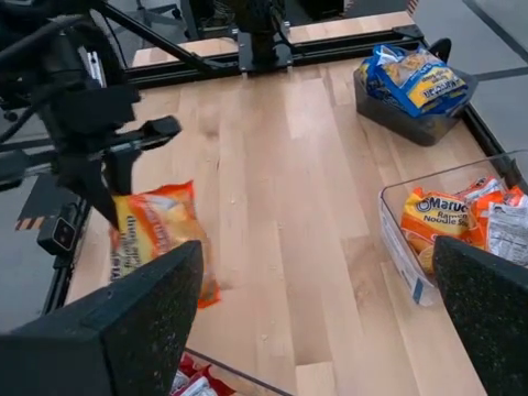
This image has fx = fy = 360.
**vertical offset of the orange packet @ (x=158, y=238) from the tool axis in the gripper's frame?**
down: 10.7 centimetres

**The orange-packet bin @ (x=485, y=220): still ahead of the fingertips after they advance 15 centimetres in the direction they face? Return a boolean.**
true

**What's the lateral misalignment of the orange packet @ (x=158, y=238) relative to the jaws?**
left: 13.8 centimetres

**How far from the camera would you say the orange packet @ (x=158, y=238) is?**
35.5 centimetres

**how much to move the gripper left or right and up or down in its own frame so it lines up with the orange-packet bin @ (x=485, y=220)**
right: 22.0 centimetres; down: 11.3 centimetres

